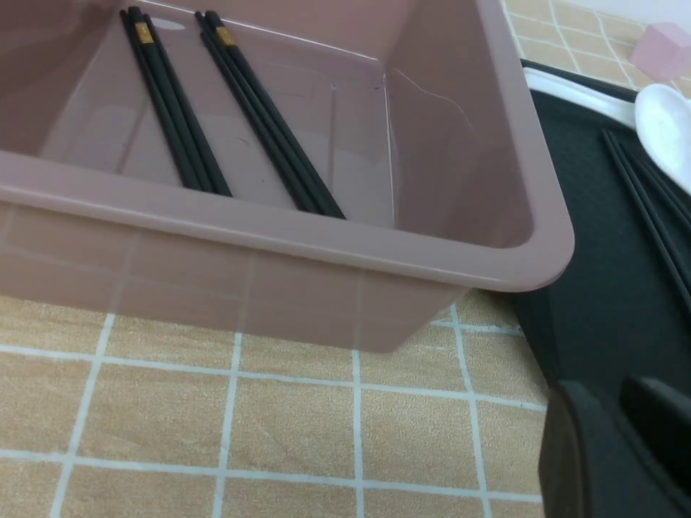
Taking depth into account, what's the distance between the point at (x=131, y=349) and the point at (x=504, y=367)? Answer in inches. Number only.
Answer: 6.0
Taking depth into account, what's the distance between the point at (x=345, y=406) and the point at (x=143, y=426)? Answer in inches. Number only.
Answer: 2.8
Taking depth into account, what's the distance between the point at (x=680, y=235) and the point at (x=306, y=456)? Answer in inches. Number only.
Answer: 10.7
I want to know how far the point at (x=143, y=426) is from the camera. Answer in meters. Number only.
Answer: 0.220
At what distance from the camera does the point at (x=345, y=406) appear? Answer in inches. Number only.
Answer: 9.6
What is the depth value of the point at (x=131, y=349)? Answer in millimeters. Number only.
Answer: 239
